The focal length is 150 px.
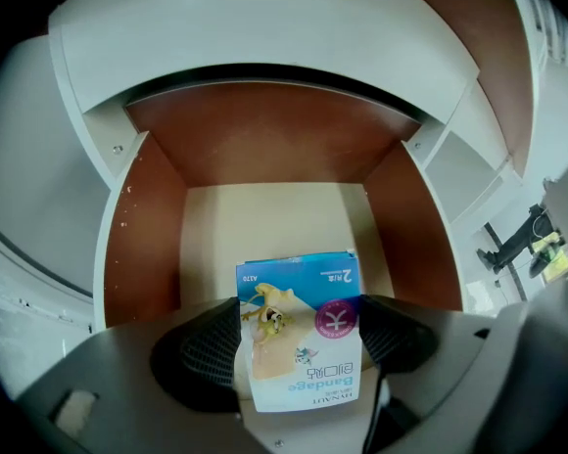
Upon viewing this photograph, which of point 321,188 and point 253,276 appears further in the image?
point 321,188

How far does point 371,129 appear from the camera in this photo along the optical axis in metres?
0.124

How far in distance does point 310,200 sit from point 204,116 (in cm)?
15.9

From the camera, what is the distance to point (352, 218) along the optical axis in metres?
0.198

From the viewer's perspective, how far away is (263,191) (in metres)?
0.203

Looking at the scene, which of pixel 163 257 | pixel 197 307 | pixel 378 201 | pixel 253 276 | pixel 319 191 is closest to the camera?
pixel 197 307

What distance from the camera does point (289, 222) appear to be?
0.190 meters

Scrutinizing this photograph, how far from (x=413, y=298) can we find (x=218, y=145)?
10.86 inches

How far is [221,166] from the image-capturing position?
16.8 centimetres

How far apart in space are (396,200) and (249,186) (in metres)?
0.193

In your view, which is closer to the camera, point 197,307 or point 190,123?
point 197,307

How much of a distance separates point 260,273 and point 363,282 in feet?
0.487

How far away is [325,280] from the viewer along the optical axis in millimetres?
84

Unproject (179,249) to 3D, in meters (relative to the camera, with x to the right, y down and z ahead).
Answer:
(-0.131, 0.029, 0.166)

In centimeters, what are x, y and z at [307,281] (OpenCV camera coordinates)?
(1.4, 3.3, 8.5)

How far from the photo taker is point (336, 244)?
18.4cm

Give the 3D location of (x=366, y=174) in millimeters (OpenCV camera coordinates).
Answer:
(124, -80, 196)

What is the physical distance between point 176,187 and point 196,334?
0.633 feet

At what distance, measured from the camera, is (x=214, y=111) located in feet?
0.326

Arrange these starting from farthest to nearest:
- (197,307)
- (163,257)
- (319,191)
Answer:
(319,191)
(163,257)
(197,307)

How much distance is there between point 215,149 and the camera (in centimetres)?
14.3

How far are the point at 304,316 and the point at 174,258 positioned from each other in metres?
0.164

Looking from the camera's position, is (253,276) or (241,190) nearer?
(253,276)
